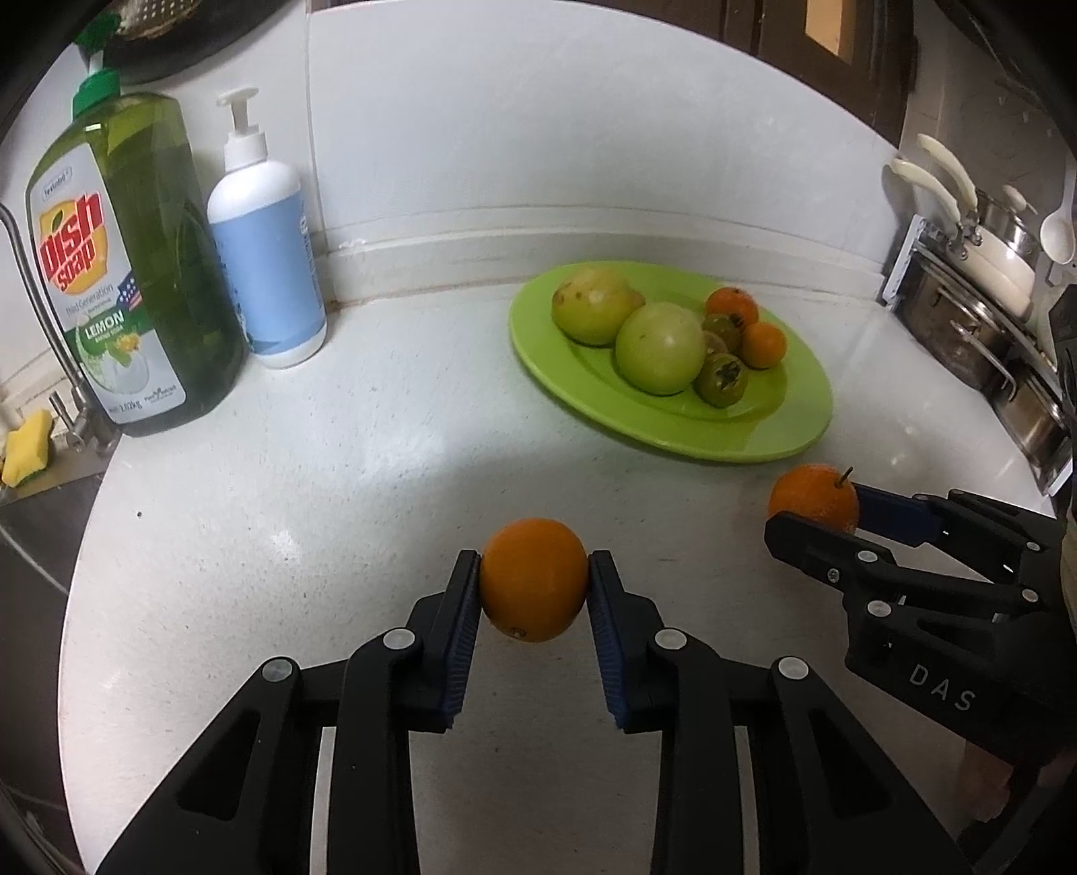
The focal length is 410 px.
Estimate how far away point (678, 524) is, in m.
0.175
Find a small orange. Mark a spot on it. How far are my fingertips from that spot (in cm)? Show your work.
Where the fingertips would meet: pixel (533, 564), depth: about 13.1 cm
Small orange: pixel (532, 569), depth: about 10.4 cm
Ahead = object depth - fingertip depth = 10.4 - 13.1 = -2.7 cm
Right of the fingertips: about 0.0 cm
Down from the fingertips: about -0.6 cm
Straight-line distance = sqrt(ahead^2 + right^2 + down^2) = sqrt((-2.7)^2 + 0.0^2 + (-0.6)^2) = 2.8 cm
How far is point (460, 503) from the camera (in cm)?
17.8
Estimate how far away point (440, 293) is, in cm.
30.4
